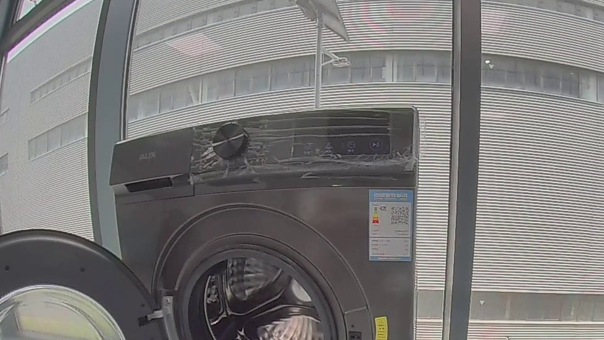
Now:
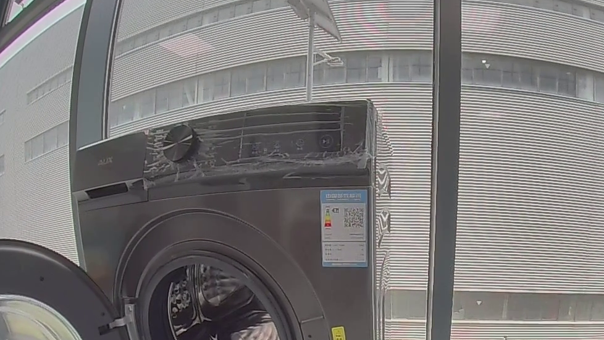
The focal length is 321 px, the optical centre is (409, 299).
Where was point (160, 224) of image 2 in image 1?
[205, 218]
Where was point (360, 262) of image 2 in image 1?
[405, 257]
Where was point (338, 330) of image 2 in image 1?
[381, 320]
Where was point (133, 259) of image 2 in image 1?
[174, 252]
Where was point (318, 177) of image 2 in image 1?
[368, 177]
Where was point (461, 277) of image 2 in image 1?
[476, 275]
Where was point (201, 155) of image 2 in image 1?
[251, 153]
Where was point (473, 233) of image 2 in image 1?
[488, 233]
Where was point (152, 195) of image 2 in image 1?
[197, 190]
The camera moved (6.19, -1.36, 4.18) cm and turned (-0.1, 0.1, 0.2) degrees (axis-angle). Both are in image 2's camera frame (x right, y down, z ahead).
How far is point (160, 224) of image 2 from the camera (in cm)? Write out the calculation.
Match in image 1: (205, 218)
Lens distortion: too large to triangulate
Depth by eye ≈ 44.3 cm
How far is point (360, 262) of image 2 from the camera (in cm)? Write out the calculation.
Match in image 1: (405, 257)
Lens distortion: small
With the camera's turn undone = (405, 257) rotated by (0.1, -0.1, -0.2) degrees = (404, 256)
Shift in x = 404 - 360 = 44 px
Pixels from centre = 404 - 409 = -5 px
Depth = (focal length · move right - pixels from centre · move ahead) / shift = (321 · 6.19 - (-5) · 4.18) / 44 = (1986.99 - (-20.9)) / 44 = 2007.89 / 44 = 45.6 cm
